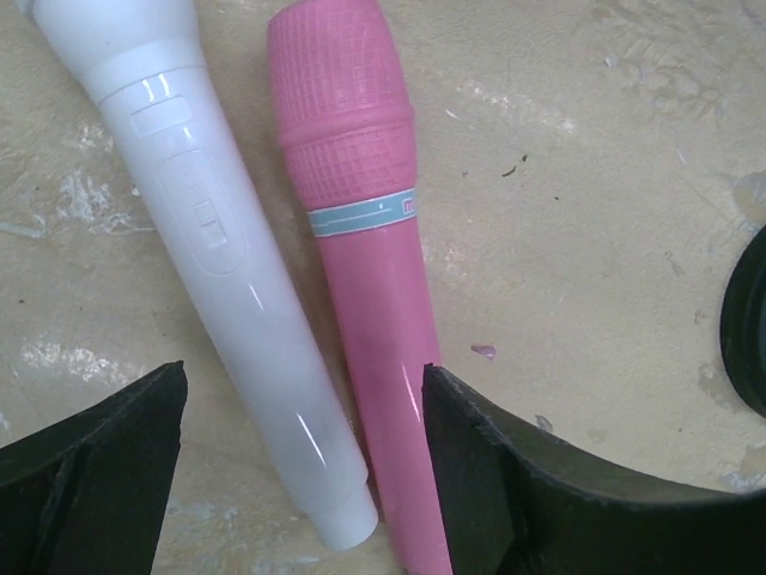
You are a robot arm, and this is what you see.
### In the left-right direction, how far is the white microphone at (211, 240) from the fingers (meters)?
In the left-right direction, the white microphone at (211, 240) is displaced from the claw by 0.028 meters to the left.

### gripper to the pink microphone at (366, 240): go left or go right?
With respect to the fingers, the pink microphone at (366, 240) is located on the right.

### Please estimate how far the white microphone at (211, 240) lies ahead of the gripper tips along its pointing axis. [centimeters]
Ignoring sideways offset, the white microphone at (211, 240) is ahead of the fingertips along the gripper's axis by 3.5 centimeters.

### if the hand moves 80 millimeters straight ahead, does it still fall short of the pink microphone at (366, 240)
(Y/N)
N

